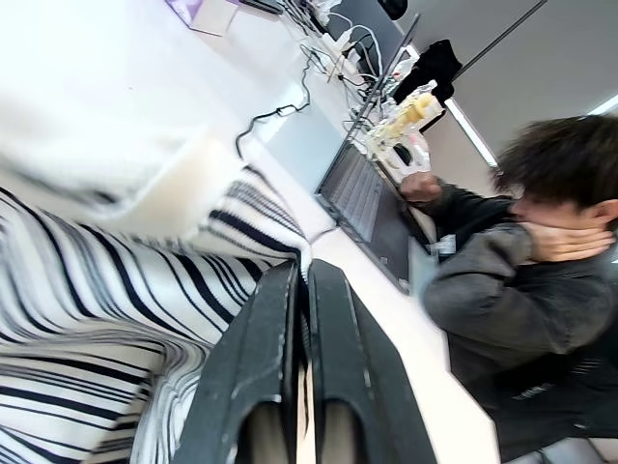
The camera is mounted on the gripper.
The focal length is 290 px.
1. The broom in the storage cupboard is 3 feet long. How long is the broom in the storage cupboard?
The broom is 3 feet long.
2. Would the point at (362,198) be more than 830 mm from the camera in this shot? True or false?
false
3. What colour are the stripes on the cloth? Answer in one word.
Black
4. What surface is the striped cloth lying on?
It is lying on a white table.
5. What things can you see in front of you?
Striped cloth, open laptop, cables, a seated person
